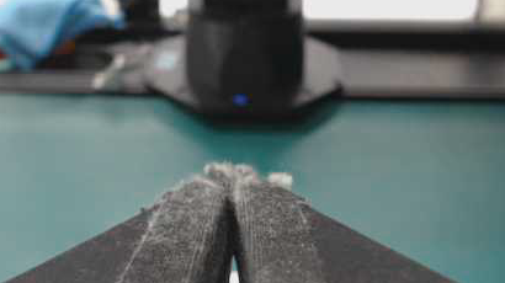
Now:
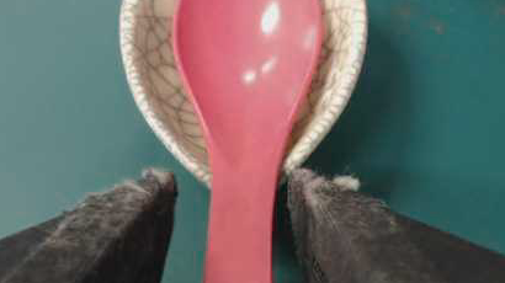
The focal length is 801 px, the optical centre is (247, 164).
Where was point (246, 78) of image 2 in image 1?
out of view
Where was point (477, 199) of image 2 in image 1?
out of view
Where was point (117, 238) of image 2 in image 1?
on the gripper
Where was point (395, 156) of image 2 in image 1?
out of view
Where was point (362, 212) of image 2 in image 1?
on the gripper
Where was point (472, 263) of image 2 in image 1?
on the gripper
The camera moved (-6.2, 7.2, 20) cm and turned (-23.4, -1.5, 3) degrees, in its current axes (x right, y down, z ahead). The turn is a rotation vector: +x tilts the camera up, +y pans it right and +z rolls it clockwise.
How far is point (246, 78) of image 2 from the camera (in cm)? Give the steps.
In image 1: out of view, so can't triangulate
Depth ≈ 20.2 cm
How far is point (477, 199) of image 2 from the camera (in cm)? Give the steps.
In image 1: out of view, so can't triangulate
Depth ≈ 20.0 cm
